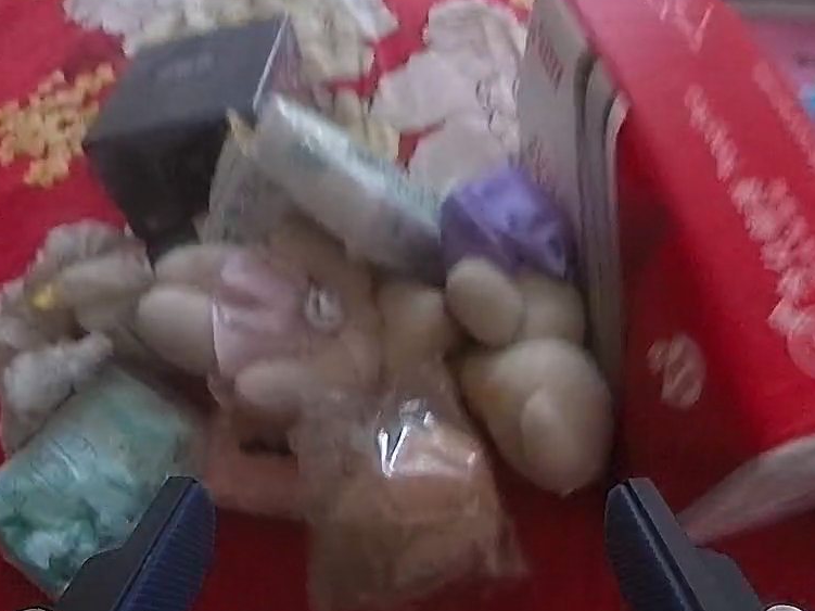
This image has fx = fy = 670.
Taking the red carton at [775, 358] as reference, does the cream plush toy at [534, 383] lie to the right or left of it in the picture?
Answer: Left.
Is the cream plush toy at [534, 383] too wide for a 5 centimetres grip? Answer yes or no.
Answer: No.
